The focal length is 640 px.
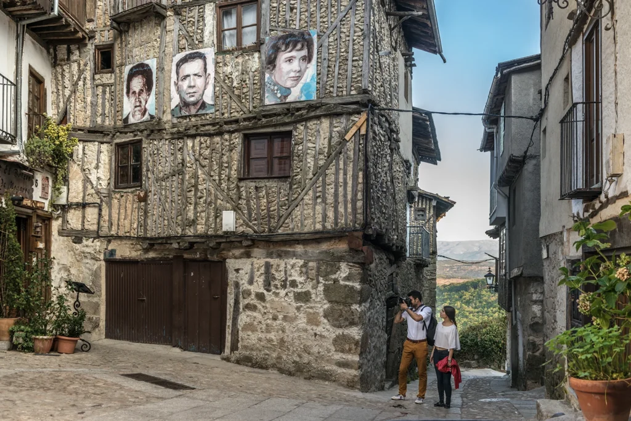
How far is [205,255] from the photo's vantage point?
11516mm

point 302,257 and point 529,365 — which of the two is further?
point 529,365

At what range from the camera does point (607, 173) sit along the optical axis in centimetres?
591

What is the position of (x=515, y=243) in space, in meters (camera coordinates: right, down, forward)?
(4.45, 0.74, 14.20)

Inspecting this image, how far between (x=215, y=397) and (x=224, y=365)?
2.88 metres

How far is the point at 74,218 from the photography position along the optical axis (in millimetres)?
12617

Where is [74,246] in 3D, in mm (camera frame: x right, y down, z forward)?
(-4771, 721, 12641)

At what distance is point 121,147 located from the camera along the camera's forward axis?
41.3 ft

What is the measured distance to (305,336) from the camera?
10266 millimetres

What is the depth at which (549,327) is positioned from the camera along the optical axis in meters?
10.2

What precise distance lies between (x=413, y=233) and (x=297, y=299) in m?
7.75

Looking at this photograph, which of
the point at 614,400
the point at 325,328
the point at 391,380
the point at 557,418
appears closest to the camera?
the point at 614,400

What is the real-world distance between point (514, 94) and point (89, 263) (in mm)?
9375

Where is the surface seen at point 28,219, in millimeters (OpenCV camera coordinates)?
(-5291, 170, 11734)

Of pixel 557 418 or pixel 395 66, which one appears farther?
pixel 395 66

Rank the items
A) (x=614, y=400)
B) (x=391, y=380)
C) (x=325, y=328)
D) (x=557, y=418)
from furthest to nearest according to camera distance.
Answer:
(x=391, y=380)
(x=325, y=328)
(x=557, y=418)
(x=614, y=400)

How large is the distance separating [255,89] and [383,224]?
3.20 meters

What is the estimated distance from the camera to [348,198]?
10047mm

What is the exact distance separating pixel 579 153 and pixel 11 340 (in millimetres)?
8803

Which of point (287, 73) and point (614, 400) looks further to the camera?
point (287, 73)

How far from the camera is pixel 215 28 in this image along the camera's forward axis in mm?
11359

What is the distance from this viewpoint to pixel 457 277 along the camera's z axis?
51656mm

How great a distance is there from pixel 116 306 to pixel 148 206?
7.25ft
